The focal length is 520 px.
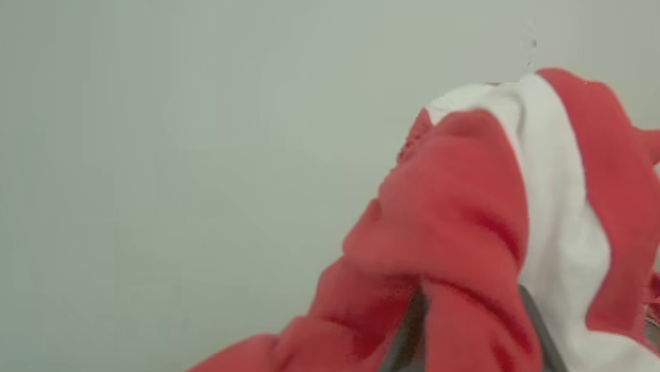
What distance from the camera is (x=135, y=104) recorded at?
1.220 feet

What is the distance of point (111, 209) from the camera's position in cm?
38.5

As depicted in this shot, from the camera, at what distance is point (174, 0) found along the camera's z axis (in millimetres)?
364

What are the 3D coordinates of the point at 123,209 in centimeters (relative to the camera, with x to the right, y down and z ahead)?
(-13.8, 1.8, 38.8)

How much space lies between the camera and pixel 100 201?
0.381 metres

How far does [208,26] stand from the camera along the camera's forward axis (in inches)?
14.81

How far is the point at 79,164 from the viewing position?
36.9 centimetres

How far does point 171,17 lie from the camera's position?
0.367 m

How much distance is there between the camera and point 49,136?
359mm

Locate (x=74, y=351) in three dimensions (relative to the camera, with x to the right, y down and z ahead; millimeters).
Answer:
(-182, 120, 397)

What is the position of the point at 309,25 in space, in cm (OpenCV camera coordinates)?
(-1.1, -11.3, 40.4)

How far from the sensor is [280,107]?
410mm

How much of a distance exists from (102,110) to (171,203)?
0.073 metres

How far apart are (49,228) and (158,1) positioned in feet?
0.526

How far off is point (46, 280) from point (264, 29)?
22.4 centimetres
